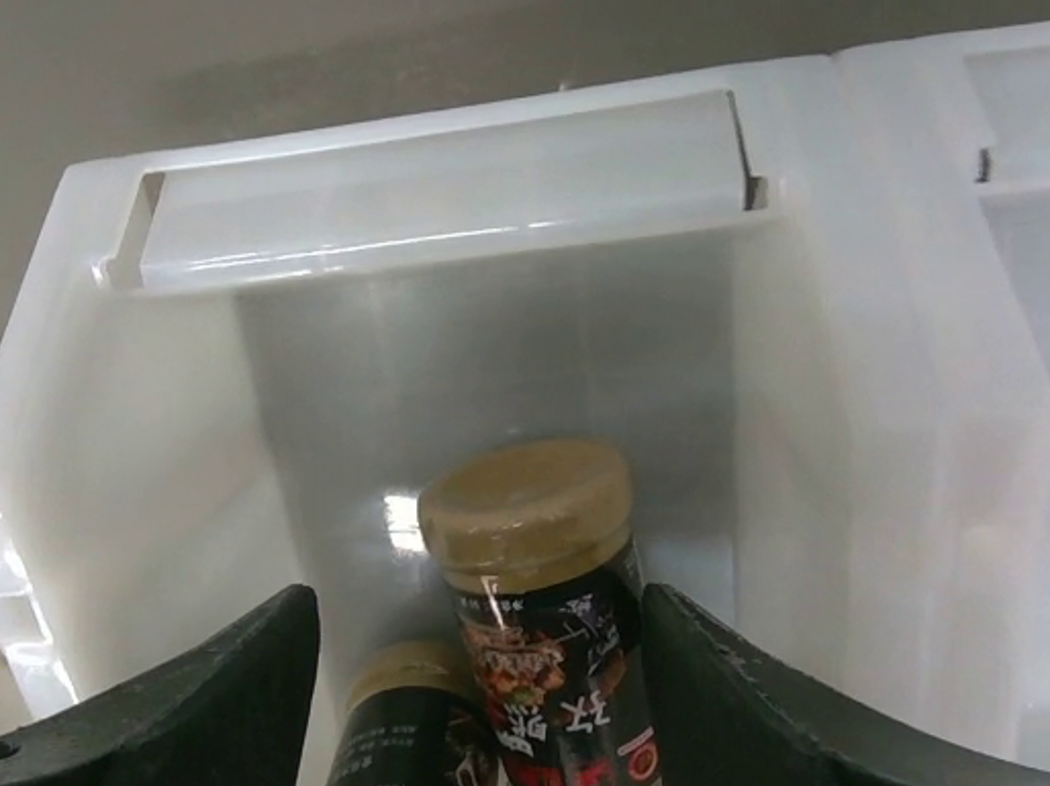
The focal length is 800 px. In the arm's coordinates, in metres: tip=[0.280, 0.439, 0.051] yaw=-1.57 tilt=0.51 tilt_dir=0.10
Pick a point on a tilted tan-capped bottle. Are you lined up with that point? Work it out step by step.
Tilted tan-capped bottle: pixel (542, 593)
Going straight down, the gripper lands at: (478, 605)
Offset right in the picture ~ 0.012 m
Offset up in the picture ~ 0.007 m
Picture right, in the arm's axes = (cos(yaw), sin(yaw)) = (cos(-1.57), sin(-1.57)) = (0.001, -1.000)
Picture up, in the arm's axes = (-sin(yaw), cos(yaw)) = (1.000, 0.001)
Move = offset right * picture right + offset up * picture up = 0.012 * (0.001, -1.000) + 0.007 * (1.000, 0.001) = (0.007, -0.012) m
New position = tip + move = (0.280, 0.439) + (0.007, -0.012) = (0.287, 0.427) m
Length of the move = sqrt(0.007**2 + (-0.012)**2) = 0.014 m
Lined up (within 0.02 m)? 0.014 < 0.02, so yes
